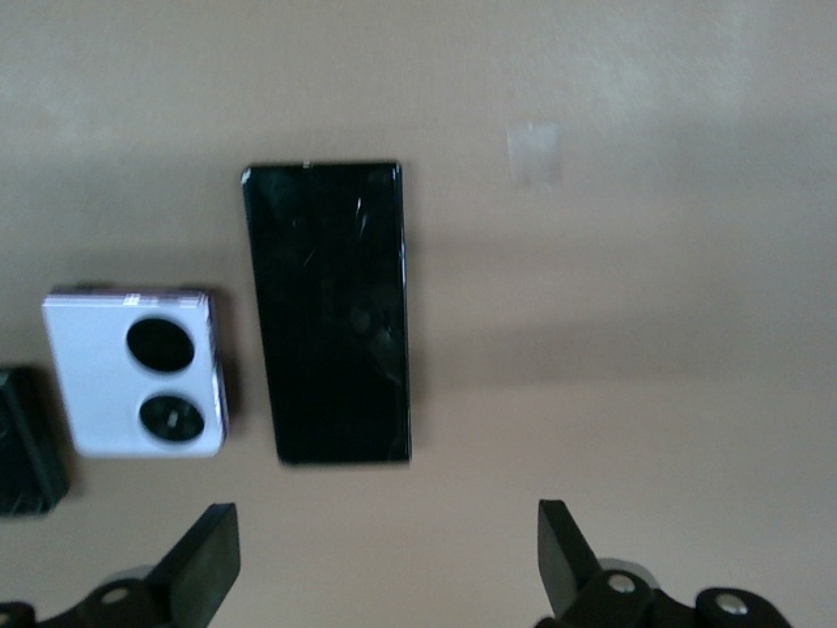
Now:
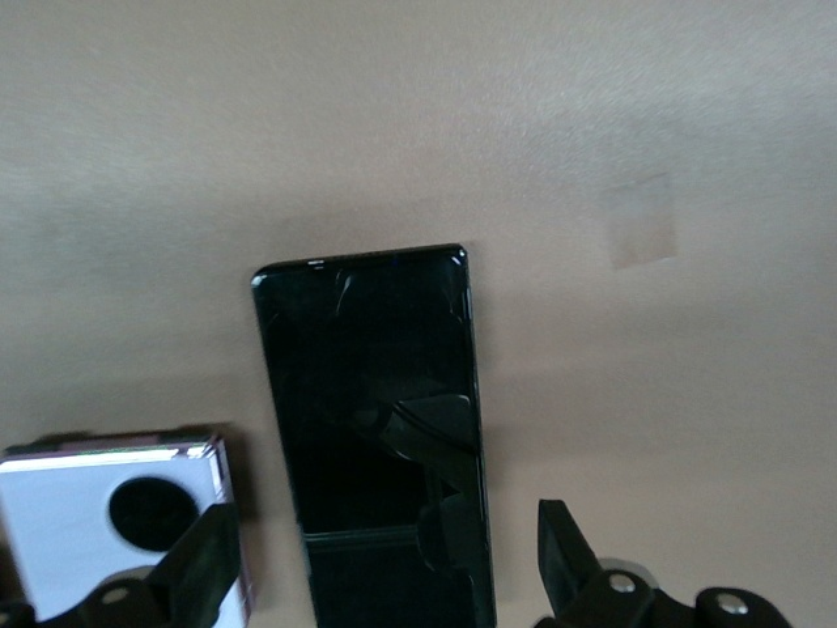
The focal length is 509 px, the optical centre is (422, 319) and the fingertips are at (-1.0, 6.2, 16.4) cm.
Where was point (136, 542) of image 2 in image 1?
[147, 364]
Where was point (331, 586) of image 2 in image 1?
[288, 415]
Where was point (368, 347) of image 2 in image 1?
[325, 233]
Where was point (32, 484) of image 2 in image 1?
[70, 316]
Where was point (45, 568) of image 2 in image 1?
[78, 380]
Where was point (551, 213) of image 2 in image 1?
[468, 143]
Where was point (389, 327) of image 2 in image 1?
[341, 220]
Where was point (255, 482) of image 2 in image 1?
[235, 329]
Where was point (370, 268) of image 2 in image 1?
[330, 173]
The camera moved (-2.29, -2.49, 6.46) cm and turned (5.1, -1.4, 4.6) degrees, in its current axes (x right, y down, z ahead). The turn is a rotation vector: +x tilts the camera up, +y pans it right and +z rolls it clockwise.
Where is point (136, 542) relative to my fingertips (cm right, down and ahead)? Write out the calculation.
Match in image 1: (147, 364)
Lens distortion: small
Corrected for the turn = (147, 364) rotated by (-5.1, 1.4, -4.6) degrees = (166, 431)
Shift in y = 431 - 542 = -111 px
Pixels from centre = 431 - 319 = 112 px
Depth = (focal length * move down - pixels from centre * move ahead) / shift = (509 * (-2.49) - 112 * 6.46) / (-111) = (-1267.41 - 723.52) / (-111) = -1990.93 / (-111) = 17.9 cm
Right of the camera ~ -10.2 cm
Down from the camera ~ 7.9 cm
From the fingertips = (right, down, depth) - fingertips = (-10.2, 7.9, 17.9) - (-1.0, 6.2, 16.4) = (-9.2, 1.7, 1.5) cm
If I closed now, would that point be between the fingertips? no
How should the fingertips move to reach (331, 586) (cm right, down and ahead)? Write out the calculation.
Match in image 1: (288, 415)
Lens distortion: small
Corrected for the turn = (288, 415) rotated by (-5.1, 1.4, -4.6) degrees = (308, 472)
Shift in y = 472 - 586 = -114 px
Pixels from centre = 472 - 319 = 153 px
Depth = (focal length * move down - pixels from centre * move ahead) / shift = (509 * (-2.49) - 153 * 6.46) / (-114) = (-1267.41 - 988.38) / (-114) = -2255.79 / (-114) = 19.8 cm
Right of the camera = (x - centre x) * depth / focal length = (331 - 422) * 19.8 / 509 = -3.5 cm
Down from the camera = (y - centre y) * depth / focal length = (586 - 319) * 19.8 / 509 = 10.4 cm
From the fingertips = (right, down, depth) - fingertips = (-3.5, 10.4, 19.8) - (-1.0, 6.2, 16.4) = (-2.5, 4.2, 3.4) cm
If I closed now, would that point be between the fingertips? no
